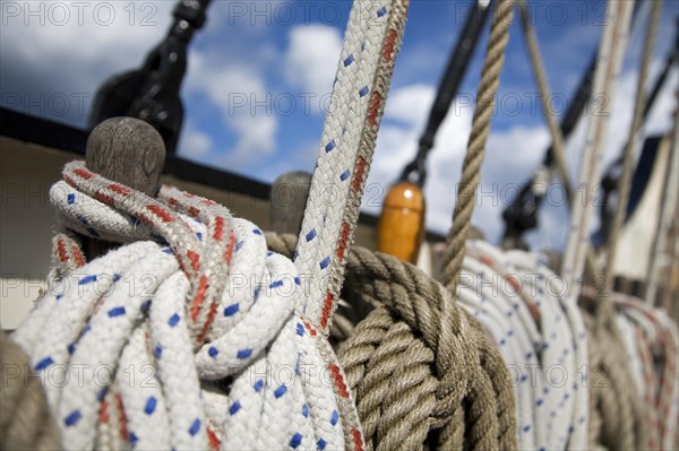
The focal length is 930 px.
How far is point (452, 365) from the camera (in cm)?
67.3
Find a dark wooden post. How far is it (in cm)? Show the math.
Pixel: (125, 161)
Endpoints: (97, 256), (136, 119)
Apparent size = √((136 − 97)² + (256 − 119)²) = 142 px
Physical size ≈ 9.7 cm
Depth = focal length × physical size ÷ apparent size = 930 × 9.7 ÷ 142 = 63.5 cm
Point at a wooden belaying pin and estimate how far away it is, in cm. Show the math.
Pixel: (402, 222)
Endpoints: (398, 258), (406, 181)
Apparent size = √((406 − 398)² + (258 − 181)²) = 77 px
Physical size ≈ 7.9 cm
Depth = focal length × physical size ÷ apparent size = 930 × 7.9 ÷ 77 = 95.4 cm
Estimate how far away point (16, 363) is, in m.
0.518
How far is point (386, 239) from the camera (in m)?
0.938
